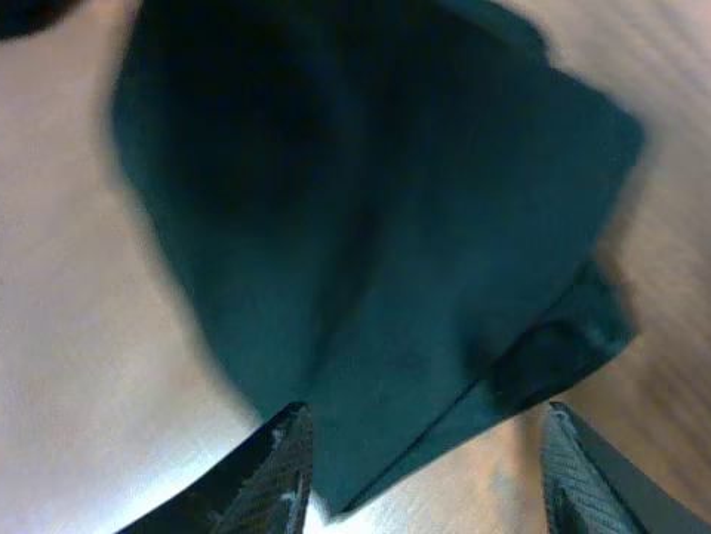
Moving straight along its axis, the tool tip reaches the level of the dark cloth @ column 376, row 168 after 14.7cm.
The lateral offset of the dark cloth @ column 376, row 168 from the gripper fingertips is 2.4cm to the left.
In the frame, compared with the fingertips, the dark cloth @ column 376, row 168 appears higher.
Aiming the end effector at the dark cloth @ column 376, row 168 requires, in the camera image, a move up.
